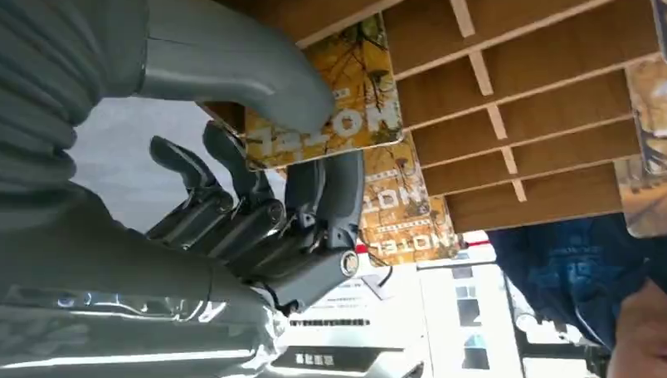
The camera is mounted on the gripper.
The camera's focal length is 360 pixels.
From the viewpoint of this photo, pixel [397, 193] is 17 cm away.
The camera is separated from pixel [554, 210] by 18 cm.
The straight-line distance between pixel [601, 39] and pixel [412, 227] is 12 cm.
Checking pixel [601, 39] against pixel [412, 227], the one with less depth is pixel [601, 39].
Pixel [479, 36] appears at a camera distance of 11 cm.
